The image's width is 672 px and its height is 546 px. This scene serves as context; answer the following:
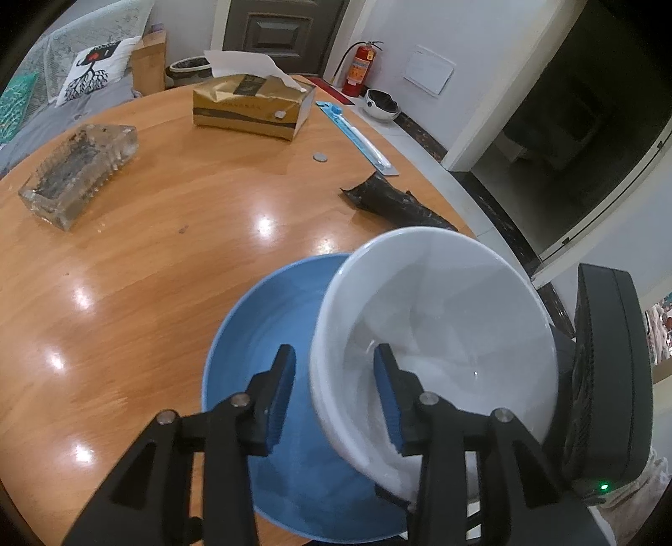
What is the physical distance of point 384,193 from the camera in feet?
0.85

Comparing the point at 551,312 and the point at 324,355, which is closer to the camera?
the point at 324,355

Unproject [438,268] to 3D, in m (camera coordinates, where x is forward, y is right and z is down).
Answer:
(0.128, 0.055, -0.009)

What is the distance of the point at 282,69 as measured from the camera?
1.48 metres

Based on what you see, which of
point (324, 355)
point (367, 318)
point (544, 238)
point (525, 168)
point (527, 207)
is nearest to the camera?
point (324, 355)

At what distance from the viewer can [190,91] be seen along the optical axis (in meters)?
0.34

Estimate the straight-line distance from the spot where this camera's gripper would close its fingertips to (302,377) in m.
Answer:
0.06

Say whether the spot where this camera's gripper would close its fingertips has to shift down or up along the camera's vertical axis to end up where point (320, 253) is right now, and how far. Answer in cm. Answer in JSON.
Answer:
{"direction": "up", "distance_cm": 6.4}

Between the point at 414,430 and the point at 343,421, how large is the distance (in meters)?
0.02

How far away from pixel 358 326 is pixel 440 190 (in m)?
1.39

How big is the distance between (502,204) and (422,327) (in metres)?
1.85

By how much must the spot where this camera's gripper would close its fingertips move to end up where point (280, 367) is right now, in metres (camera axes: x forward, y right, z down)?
(-0.034, -0.021, -0.002)

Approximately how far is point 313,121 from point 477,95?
133.2 cm

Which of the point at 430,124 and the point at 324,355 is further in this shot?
the point at 430,124

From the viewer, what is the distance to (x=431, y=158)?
4.703 feet

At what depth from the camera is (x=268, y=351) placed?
171 millimetres

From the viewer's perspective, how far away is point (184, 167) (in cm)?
24.6

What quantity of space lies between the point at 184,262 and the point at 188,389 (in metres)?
0.11

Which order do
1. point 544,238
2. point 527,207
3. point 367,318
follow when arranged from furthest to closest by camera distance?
point 527,207
point 544,238
point 367,318

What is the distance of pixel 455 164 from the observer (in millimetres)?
1373

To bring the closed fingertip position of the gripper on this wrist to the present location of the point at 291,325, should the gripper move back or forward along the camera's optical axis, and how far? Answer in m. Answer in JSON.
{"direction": "forward", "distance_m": 0.054}

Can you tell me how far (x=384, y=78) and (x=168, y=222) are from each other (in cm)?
198.2

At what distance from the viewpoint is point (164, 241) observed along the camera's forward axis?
200 mm

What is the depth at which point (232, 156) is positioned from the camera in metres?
0.27

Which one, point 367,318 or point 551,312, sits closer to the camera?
point 367,318

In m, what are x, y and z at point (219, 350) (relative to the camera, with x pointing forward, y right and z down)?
(0.141, -0.069, 0.040)

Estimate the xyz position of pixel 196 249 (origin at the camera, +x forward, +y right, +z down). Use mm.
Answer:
(206, -124, -32)
